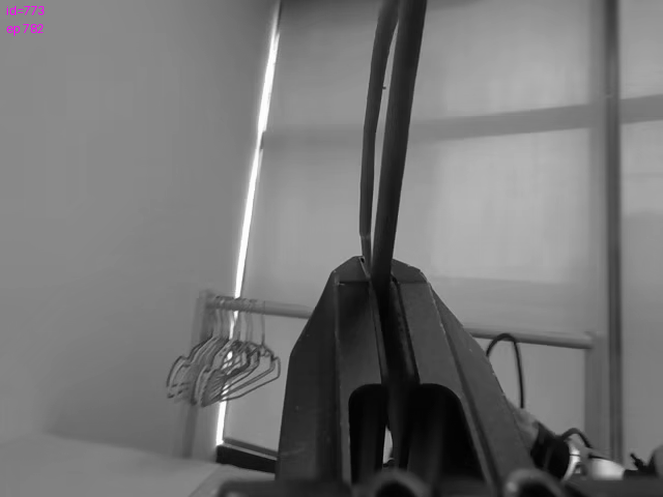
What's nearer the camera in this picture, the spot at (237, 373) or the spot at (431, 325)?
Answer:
The spot at (431, 325)
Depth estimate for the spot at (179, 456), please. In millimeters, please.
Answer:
811 mm
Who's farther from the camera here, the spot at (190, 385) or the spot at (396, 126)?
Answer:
The spot at (190, 385)
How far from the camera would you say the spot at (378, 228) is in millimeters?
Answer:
77 mm
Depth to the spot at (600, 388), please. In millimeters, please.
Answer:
736 mm
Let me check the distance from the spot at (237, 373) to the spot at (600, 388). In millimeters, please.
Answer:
691 mm
